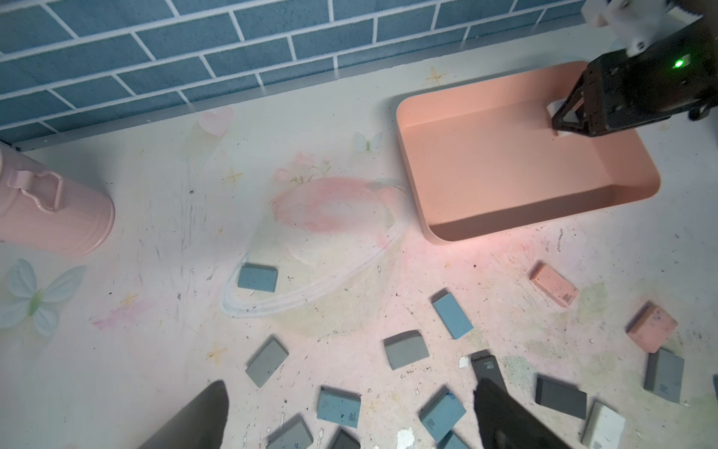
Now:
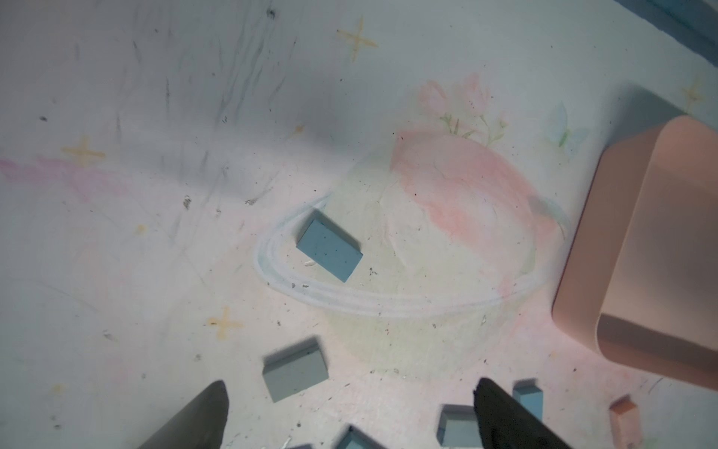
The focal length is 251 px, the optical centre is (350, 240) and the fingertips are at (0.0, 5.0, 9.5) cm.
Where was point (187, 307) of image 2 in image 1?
[194, 353]
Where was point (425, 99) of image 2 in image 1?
[278, 178]
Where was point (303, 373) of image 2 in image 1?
[269, 358]
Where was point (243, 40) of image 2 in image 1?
[183, 210]
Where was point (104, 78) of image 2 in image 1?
[131, 261]
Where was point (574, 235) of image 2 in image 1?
[411, 186]
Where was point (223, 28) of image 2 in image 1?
[173, 210]
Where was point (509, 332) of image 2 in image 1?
[403, 267]
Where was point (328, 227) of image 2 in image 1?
[251, 267]
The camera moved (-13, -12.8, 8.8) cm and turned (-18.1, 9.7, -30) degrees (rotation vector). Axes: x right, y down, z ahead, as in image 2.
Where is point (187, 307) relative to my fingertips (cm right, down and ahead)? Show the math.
In image 1: (194, 353)
Lens distortion: small
Without the rotation = (194, 353) rotated by (18.1, -9.7, 30) degrees = (116, 169)
Shift in y = 169 - 307 = -138 px
Pixels from centre = 169 - 240 = -71 px
Depth = (focal length · move down - pixels from centre · move ahead) / shift = (251 · (-12.8) - (-71) · 8.8) / (-138) = (-3212.8 - (-624.8)) / (-138) = -2588 / (-138) = 18.8 cm
Right of the camera ≈ -12.2 cm
Down from the camera ≈ 4.6 cm
Offset = (right, down, depth) - fingertips = (-12.2, 4.6, 18.8) - (0.0, 5.0, 9.5) = (-12.2, -0.4, 9.3) cm
Between the fingers? no
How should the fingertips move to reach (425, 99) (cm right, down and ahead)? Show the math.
In image 1: (278, 178)
Lens distortion: small
Without the rotation = (278, 178) rotated by (18.1, -9.7, 30) degrees = (289, 31)
Shift in x = 289 - 425 = -136 px
Pixels from centre = 289 - 350 = -61 px
Depth = (focal length · move right - pixels from centre · move ahead) / shift = (251 · (-13) - (-61) · 8.8) / (-136) = (-3263 - (-536.8)) / (-136) = -2726.2 / (-136) = 20.0 cm
Right of the camera ≈ 6.0 cm
Down from the camera ≈ -10.5 cm
Offset = (right, down, depth) - fingertips = (6.0, -10.5, 20.0) - (0.0, 5.0, 9.5) = (6.0, -15.5, 10.5) cm
Between the fingers? no
